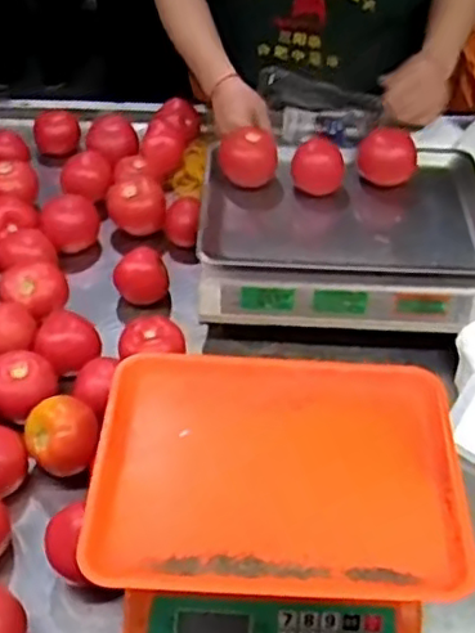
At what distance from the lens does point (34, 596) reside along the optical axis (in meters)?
0.66

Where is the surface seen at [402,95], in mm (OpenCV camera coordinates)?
(247, -329, 1146)

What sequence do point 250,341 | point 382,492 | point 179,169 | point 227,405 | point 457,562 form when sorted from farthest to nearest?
point 179,169 > point 250,341 > point 227,405 > point 382,492 > point 457,562

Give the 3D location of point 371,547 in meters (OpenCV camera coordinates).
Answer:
(0.106, 0.183, 0.575)

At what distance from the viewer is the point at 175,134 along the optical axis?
1.15 metres

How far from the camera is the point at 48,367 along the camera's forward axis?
0.81 meters

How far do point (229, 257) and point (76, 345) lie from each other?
197mm

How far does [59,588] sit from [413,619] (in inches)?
12.49

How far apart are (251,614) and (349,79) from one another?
915 millimetres

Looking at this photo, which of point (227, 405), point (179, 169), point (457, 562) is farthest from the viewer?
point (179, 169)

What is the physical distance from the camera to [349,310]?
86.3 cm

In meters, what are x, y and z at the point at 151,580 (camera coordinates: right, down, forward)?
(-0.064, 0.195, 0.538)

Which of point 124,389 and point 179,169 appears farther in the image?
point 179,169

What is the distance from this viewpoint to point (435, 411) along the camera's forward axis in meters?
0.66

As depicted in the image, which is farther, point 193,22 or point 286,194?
point 193,22

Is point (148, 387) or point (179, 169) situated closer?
point (148, 387)

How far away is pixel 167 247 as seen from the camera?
1.05m

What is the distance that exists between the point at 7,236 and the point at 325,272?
1.337 feet

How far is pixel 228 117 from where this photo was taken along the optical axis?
1.11 meters

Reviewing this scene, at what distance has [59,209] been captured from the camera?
3.218ft

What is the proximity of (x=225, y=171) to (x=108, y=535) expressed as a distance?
1.727ft

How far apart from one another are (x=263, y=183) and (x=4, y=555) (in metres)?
0.53

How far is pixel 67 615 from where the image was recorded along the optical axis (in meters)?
0.65
